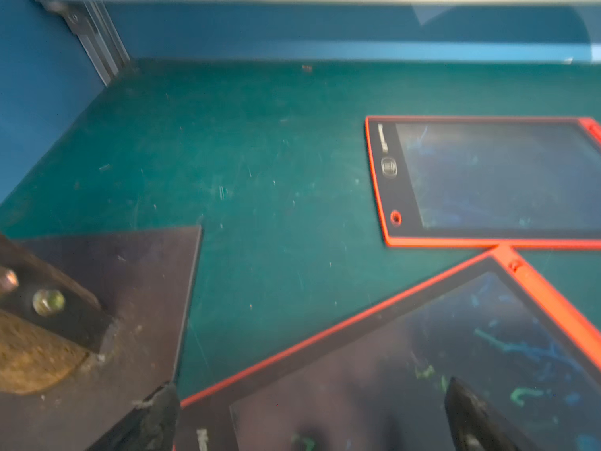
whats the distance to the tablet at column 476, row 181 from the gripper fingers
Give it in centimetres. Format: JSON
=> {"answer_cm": 19.7}
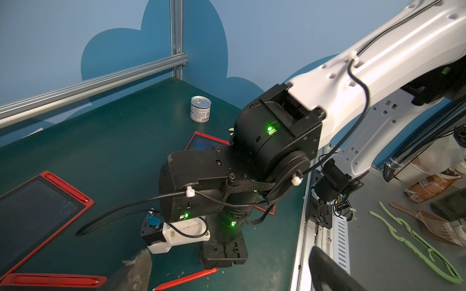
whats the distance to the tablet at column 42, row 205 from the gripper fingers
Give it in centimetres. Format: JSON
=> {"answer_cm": 43.2}
